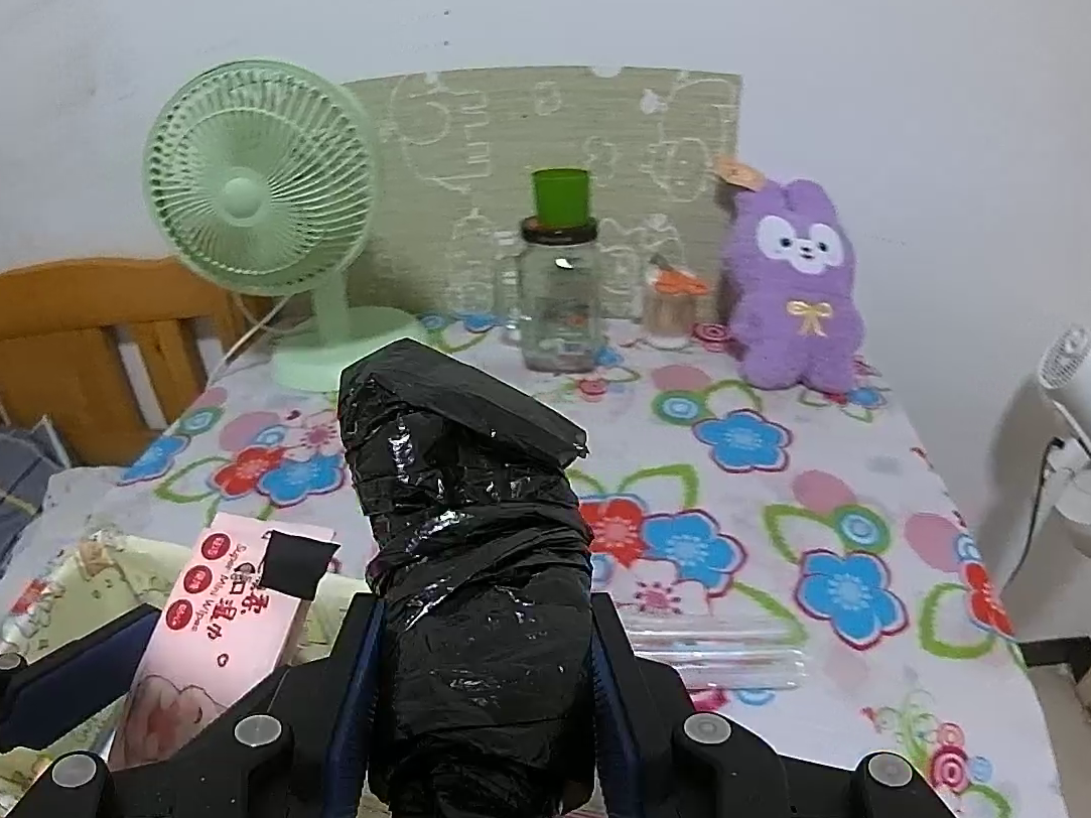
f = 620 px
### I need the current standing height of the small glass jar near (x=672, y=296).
about 3.1 in

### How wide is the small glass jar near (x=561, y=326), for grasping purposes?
about 3.0 in

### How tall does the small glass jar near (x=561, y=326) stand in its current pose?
about 5.4 in

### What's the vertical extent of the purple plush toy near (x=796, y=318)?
about 6.2 in

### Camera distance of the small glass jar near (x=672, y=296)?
about 22.3 in

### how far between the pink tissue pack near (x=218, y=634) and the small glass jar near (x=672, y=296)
about 21.0 in

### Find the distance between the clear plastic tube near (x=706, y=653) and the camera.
about 11.6 in

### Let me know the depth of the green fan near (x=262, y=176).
about 17.0 in

